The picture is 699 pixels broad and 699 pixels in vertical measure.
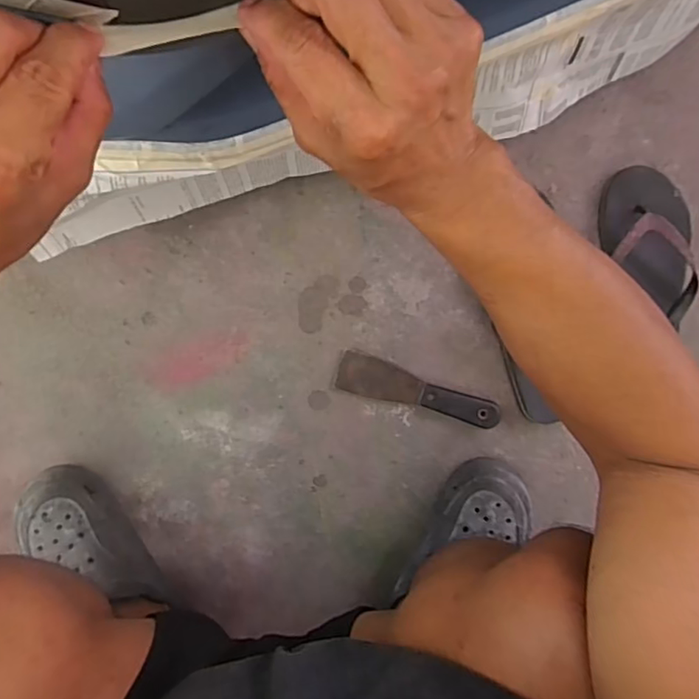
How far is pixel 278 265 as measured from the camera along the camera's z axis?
2.164ft

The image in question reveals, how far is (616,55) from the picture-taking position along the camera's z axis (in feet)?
1.897

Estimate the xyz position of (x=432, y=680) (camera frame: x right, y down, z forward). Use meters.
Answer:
(0.044, 0.176, 0.306)

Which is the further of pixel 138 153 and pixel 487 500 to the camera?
pixel 487 500

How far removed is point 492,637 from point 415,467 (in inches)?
15.37

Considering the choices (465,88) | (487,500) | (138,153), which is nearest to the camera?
(465,88)

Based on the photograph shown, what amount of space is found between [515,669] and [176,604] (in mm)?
516

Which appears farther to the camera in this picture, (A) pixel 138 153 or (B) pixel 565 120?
(B) pixel 565 120

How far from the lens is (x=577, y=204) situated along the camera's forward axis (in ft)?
2.191

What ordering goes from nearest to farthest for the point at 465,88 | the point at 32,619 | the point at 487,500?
the point at 465,88, the point at 32,619, the point at 487,500

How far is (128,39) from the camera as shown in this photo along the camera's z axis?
9.39 inches

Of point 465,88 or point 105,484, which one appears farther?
point 105,484

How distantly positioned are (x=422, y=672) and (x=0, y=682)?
243 mm

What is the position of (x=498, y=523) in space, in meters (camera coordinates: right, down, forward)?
(0.169, 0.198, 0.654)

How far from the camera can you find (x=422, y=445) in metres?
0.692

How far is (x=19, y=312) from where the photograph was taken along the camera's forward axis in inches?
25.41

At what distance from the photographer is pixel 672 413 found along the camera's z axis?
11.86 inches

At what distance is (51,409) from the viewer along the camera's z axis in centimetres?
65.9

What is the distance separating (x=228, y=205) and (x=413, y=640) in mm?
486

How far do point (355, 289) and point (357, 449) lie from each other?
0.635 ft

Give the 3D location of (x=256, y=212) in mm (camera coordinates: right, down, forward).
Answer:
(-108, -160, 649)

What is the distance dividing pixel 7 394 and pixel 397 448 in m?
0.466

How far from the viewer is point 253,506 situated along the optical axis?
689 mm
